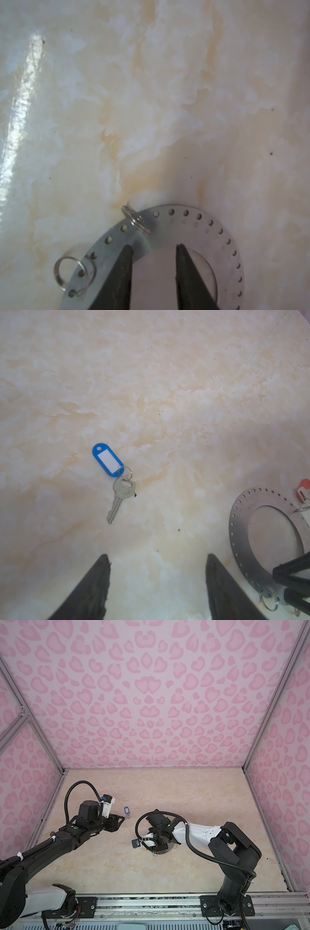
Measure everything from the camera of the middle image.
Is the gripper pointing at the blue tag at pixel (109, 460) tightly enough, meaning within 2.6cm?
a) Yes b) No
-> b)
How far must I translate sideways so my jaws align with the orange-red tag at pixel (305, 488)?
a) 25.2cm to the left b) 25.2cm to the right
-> b)
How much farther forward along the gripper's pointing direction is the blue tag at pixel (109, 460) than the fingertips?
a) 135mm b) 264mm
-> a)
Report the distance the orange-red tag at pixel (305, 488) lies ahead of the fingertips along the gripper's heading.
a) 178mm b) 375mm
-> a)
